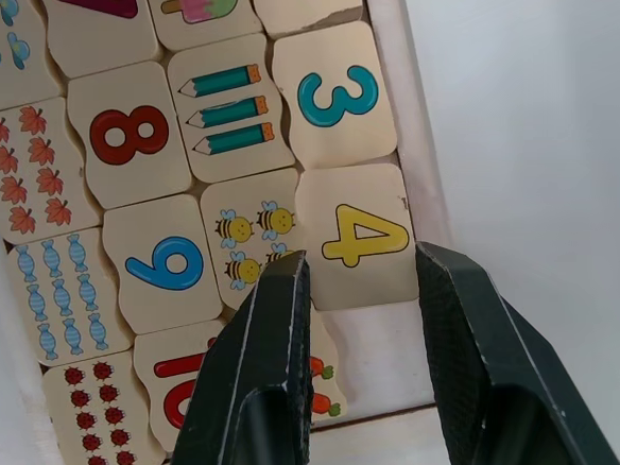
Question: What depth does the camera see the point at x=613, y=393 at? Measure in mm. Format: JSON
Answer: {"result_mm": 120}

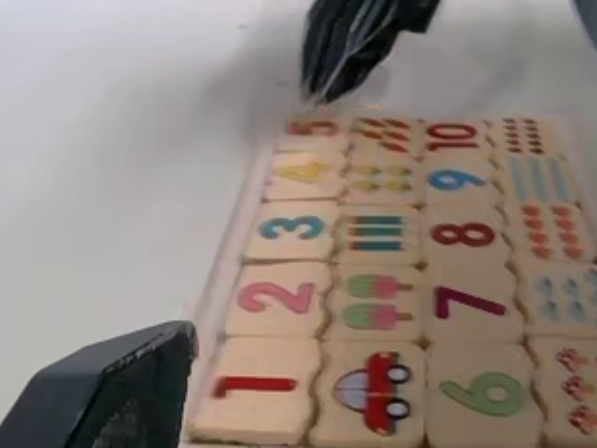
Question: What depth does the camera see the point at x=207, y=192 at? Measure in mm. Format: JSON
Answer: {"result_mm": 292}

